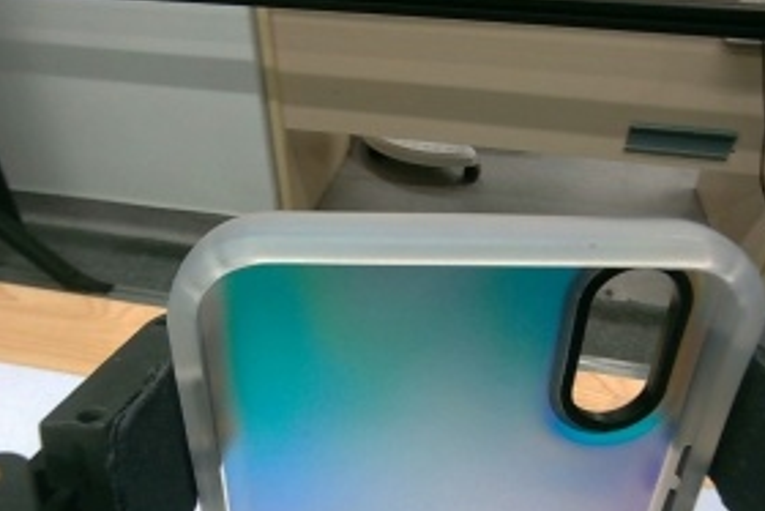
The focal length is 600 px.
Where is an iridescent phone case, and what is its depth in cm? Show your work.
Pixel: (422, 501)
Opposite edges: (187, 419), (722, 419)
Apparent span = 722 - 187 = 535 px
Actual span: about 7.0 cm
Depth = focal length * actual span / apparent span = 600 * 7.0 / 535 = 7.9 cm
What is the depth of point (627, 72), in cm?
118.6
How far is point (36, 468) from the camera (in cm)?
6.4
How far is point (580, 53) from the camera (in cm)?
118.3
